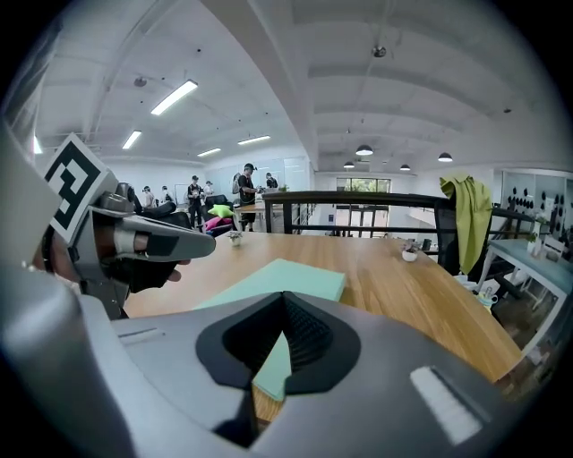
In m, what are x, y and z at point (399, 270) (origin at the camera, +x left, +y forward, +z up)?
(-0.415, 0.389, -0.164)

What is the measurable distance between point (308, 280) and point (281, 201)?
25.55 inches

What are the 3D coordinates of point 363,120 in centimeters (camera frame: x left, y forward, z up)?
(-252.6, 335.9, 343.1)

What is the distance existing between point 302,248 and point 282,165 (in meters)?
4.71

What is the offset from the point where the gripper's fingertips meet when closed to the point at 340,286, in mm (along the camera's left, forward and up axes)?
(-148, 206, -104)

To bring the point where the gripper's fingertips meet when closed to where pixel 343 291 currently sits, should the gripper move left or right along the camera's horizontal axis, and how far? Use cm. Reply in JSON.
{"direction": "right", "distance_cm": 17.1}

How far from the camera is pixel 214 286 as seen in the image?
372mm

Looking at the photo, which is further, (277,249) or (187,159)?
(187,159)

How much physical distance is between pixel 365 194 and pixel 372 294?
639mm

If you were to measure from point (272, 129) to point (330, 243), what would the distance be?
16.618ft

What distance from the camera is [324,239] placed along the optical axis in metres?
0.74

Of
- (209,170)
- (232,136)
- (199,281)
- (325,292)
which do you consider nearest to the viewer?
(325,292)

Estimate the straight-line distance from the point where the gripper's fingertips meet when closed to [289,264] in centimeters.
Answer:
33.9

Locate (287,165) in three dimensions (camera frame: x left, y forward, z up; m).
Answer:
(-0.087, 4.685, 2.217)

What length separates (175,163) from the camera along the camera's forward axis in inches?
167.71

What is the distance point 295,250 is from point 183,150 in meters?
6.67

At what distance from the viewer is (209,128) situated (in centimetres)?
372.1

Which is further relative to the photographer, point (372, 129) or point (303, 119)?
point (372, 129)

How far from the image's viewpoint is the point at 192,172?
16.679 feet

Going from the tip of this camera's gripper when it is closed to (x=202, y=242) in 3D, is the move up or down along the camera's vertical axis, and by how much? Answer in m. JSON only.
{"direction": "up", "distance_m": 0.032}

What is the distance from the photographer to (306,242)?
70.7 cm

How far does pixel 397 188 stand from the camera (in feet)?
18.88

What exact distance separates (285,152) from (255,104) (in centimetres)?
193.2

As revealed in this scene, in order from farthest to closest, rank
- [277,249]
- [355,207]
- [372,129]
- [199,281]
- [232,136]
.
[355,207] → [232,136] → [372,129] → [277,249] → [199,281]

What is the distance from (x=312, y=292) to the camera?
29.4 centimetres

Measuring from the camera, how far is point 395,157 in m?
4.91
